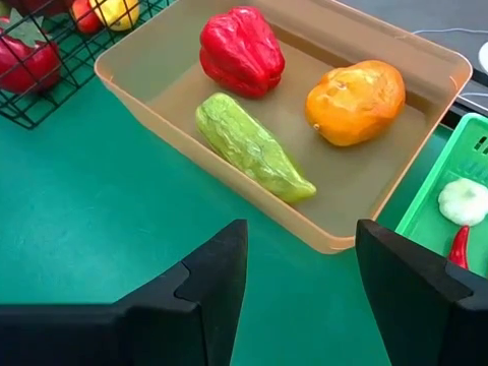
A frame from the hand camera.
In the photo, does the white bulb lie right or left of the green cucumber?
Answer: right
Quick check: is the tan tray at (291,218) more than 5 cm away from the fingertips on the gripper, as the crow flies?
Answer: yes
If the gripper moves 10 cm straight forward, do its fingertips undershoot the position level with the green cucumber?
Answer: yes
